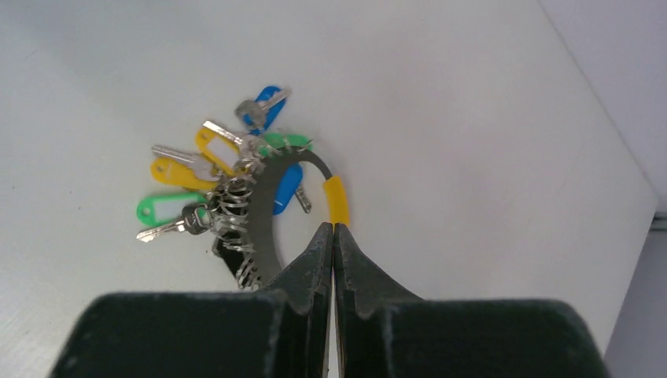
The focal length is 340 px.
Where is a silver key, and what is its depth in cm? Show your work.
Position in the image: (190, 159)
Endpoints: (163, 145), (220, 178)
Span in the image = √((220 - 163)² + (178 - 145)²) = 66 px
Physical span ≈ 4.8 cm
Distance from the camera = focal length × physical span / span in the image = 340 × 4.8 / 66 = 24.7 cm
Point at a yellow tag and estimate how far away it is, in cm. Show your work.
Position in the image: (170, 172)
Endpoints: (152, 165), (210, 188)
Span in the image = √((210 - 152)² + (188 - 165)²) = 62 px
Physical span ≈ 4.5 cm
Distance from the camera = focal length × physical span / span in the image = 340 × 4.5 / 62 = 24.7 cm
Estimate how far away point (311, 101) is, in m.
0.313
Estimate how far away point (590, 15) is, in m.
0.441
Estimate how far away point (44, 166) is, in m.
0.224
